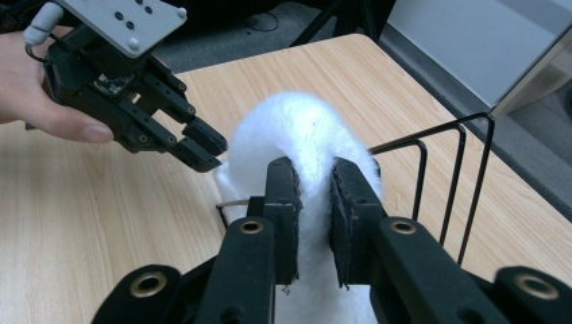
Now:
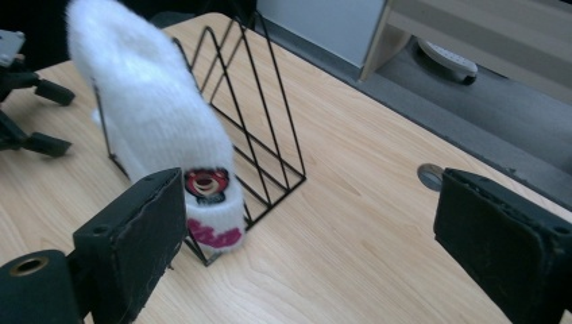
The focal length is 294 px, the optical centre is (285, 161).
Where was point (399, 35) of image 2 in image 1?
[557, 78]
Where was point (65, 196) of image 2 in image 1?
[165, 246]
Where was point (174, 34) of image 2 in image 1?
[312, 55]
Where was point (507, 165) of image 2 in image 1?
out of view
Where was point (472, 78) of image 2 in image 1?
out of view
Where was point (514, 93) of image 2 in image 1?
out of view
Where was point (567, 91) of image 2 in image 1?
out of view
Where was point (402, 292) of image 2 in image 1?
out of view
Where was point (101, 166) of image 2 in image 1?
[208, 216]
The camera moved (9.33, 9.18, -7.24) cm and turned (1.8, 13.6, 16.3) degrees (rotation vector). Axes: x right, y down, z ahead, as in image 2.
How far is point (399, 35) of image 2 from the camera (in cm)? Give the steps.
Same point in image 1: (557, 78)
Lens distortion: small
Without the rotation = (557, 78) rotated by (-1.8, -13.6, -16.3) degrees = (422, 47)
Disparity in x = 422 - 399 = 23 px
Pixels from centre = 422 - 285 = 137 px
Depth = (focal length × move right - pixels from centre × move ahead) / disparity = (294 × 9.33 - 137 × (-7.24)) / 23 = (2743.02 - (-991.88)) / 23 = 3734.9 / 23 = 162.4 cm
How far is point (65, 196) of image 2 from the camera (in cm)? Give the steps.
Same point in image 1: (165, 246)
Lens distortion: small
Without the rotation = (165, 246) rotated by (-1.8, -13.6, -16.3) degrees = (108, 313)
Disparity in y = 313 - 196 = 117 px
Pixels from centre = 313 - 161 = 152 px
Depth = (focal length × move down - pixels from centre × move ahead) / disparity = (294 × 9.18 - 152 × (-7.24)) / 117 = (2698.92 - (-1100.48)) / 117 = 3799.4 / 117 = 32.5 cm
